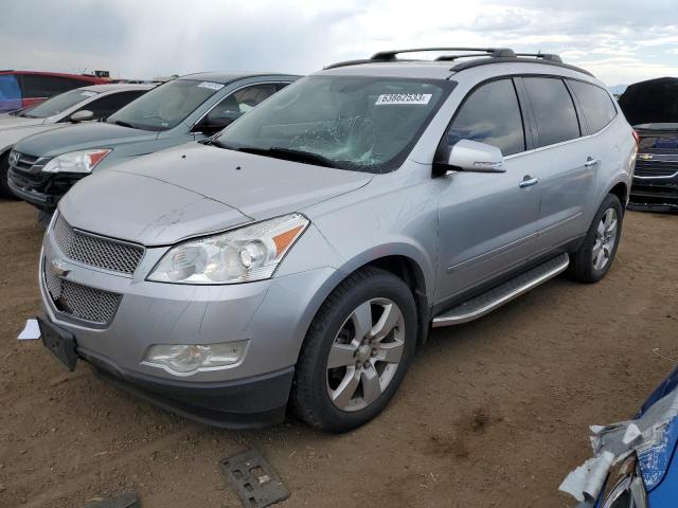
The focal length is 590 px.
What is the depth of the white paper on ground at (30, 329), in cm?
373.8
